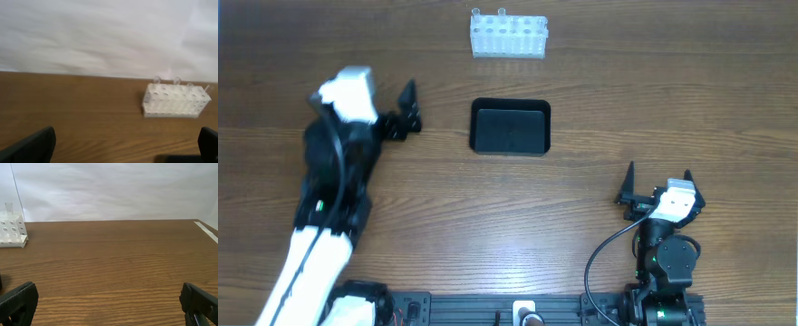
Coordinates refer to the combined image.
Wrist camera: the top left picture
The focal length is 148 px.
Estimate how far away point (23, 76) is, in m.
0.514
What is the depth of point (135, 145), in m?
0.377
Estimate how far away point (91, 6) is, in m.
0.410
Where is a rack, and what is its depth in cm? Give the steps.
Pixel: (177, 100)
Endpoints: (143, 98), (210, 98)
Size in pixels = 210 - 143 = 67 px
Real size ~ 19.6 cm
Depth = focal length * real size / size in pixels = 148 * 19.6 / 67 = 43.3 cm
